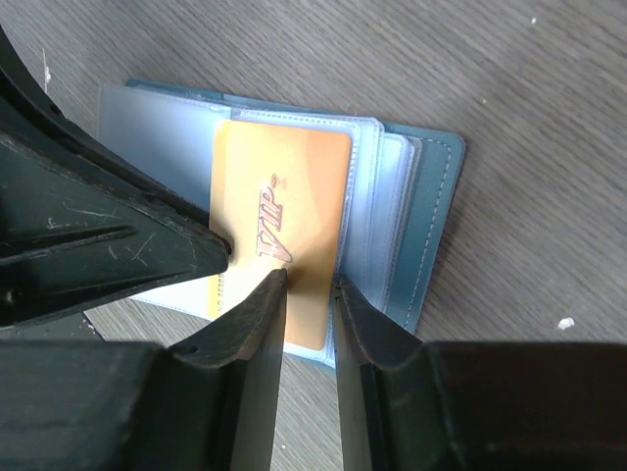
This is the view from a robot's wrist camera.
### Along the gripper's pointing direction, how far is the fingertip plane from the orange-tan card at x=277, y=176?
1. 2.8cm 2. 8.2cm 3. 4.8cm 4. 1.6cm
1

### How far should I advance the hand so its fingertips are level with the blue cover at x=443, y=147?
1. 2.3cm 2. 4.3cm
1

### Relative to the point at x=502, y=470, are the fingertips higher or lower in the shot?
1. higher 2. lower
1

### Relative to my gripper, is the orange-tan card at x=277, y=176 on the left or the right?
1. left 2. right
1

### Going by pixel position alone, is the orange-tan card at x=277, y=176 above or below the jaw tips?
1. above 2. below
1

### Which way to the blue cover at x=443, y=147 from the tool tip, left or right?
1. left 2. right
2

